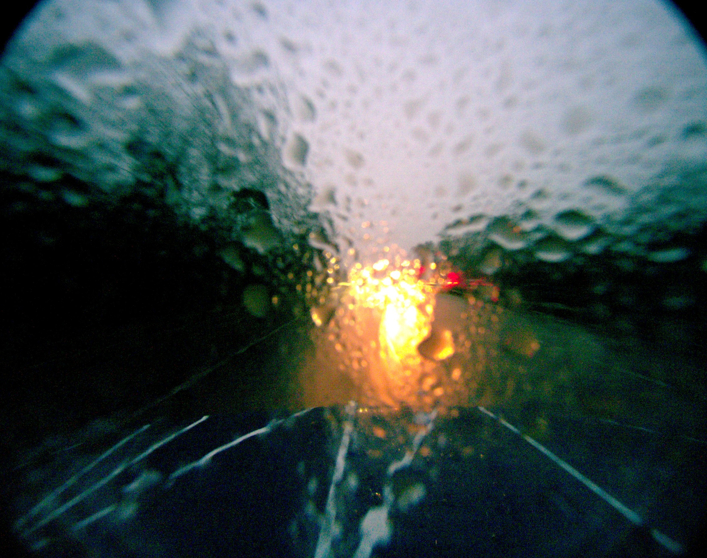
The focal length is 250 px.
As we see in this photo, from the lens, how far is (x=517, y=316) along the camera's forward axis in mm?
11069

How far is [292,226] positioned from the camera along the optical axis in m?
45.3

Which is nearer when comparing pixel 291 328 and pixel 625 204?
pixel 291 328

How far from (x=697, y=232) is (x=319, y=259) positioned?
2007 inches

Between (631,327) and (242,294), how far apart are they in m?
22.6

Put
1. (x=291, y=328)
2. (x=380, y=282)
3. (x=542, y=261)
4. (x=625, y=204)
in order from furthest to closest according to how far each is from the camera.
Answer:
1. (x=542, y=261)
2. (x=625, y=204)
3. (x=291, y=328)
4. (x=380, y=282)

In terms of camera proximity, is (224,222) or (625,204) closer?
(224,222)

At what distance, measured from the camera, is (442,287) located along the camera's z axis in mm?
28367

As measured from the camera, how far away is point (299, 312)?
12877mm

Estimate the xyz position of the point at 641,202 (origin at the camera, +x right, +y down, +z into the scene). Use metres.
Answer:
(28.61, -7.95, 24.79)

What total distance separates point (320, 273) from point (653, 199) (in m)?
58.3

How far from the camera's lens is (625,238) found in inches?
1030

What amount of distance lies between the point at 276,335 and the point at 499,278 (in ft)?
164

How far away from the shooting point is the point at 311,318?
11.1 m

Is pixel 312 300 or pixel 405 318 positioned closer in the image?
pixel 405 318

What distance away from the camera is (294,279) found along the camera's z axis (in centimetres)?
3873

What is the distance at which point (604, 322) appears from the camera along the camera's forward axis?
9453mm

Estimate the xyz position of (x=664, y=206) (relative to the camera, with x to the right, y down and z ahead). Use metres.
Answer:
(30.02, -7.28, 24.07)

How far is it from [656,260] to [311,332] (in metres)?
35.4

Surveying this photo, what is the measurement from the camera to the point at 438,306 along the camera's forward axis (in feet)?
48.4

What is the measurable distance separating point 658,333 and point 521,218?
5002 centimetres

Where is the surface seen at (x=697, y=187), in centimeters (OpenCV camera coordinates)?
(3259, -896, 2363)

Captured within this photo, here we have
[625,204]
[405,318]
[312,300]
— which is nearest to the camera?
[405,318]
